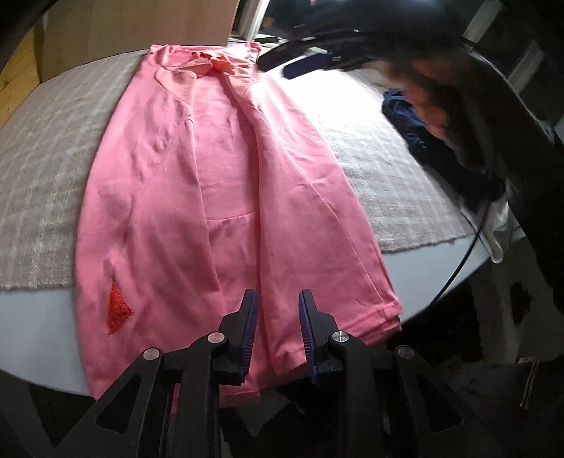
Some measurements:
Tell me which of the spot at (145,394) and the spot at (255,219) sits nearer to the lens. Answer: spot at (145,394)
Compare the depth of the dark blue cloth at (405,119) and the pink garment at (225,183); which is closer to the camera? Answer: pink garment
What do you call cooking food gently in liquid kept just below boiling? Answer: Simmering
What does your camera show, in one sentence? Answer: It shows a pink garment spread over a table with a checked cloth, with black gripper fingers in the foreground and another dark robotic device at the upper right.
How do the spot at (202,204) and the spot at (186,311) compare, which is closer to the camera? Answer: spot at (186,311)
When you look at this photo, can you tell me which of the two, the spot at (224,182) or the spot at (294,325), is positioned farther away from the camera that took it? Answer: spot at (224,182)
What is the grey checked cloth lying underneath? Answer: The pink garment
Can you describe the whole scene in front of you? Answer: A pink garment is laid out lengthwise on a table partly covered by a grey checked cloth. A dark robotic arm or gripper reaches in from the upper right, near a dark blue bundle of fabric, and a thin black cable hangs at the right. Two black gripper fingers are visible at the bottom of the view.
